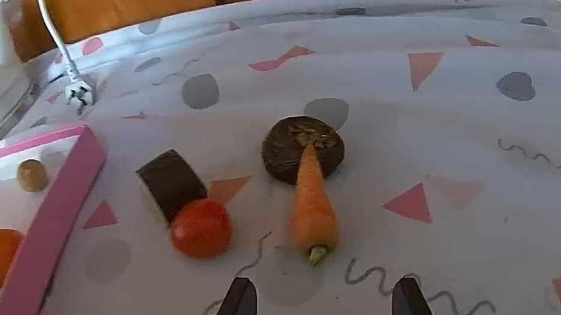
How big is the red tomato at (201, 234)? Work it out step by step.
Actual size ~ 2.9 cm
Opposite edges: (201, 199), (201, 259)
Size in pixels = 259 - 199 = 60 px
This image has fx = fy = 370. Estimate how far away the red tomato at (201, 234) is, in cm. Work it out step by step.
Distance = focal length * actual size / size in pixels = 370 * 2.9 / 60 = 17.9 cm
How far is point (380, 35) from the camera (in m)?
0.30
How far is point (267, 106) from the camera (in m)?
0.25
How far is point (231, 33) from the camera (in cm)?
34.3
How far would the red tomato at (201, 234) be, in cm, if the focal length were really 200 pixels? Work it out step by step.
Distance = focal length * actual size / size in pixels = 200 * 2.9 / 60 = 9.7 cm
